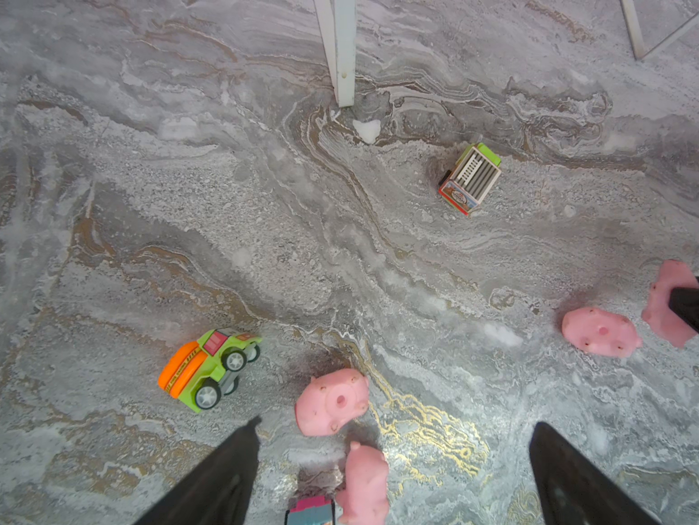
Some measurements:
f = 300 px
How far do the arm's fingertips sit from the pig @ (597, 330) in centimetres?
19.3
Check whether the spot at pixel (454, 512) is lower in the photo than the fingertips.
yes
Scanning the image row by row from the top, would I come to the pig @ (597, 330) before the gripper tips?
yes
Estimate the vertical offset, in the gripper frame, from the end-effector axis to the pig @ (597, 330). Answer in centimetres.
5.0 down
